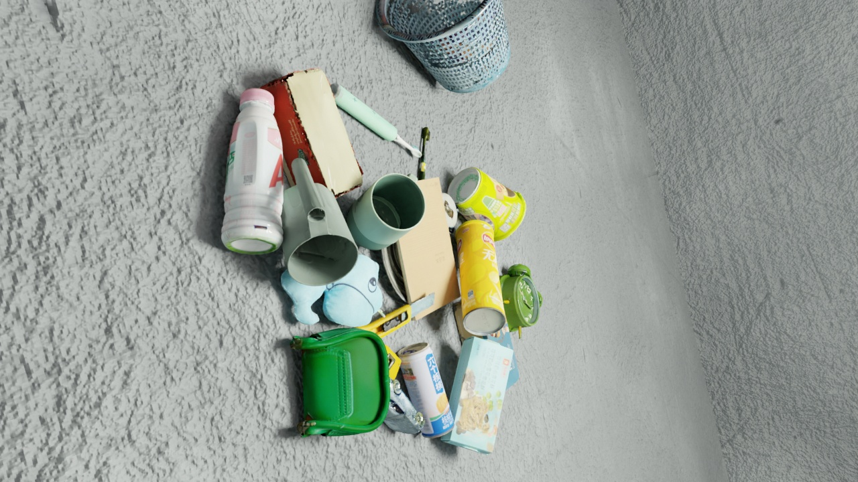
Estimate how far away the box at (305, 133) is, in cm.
81.2
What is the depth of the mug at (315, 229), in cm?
72.9
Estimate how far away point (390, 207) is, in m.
0.83
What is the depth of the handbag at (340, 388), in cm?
76.1
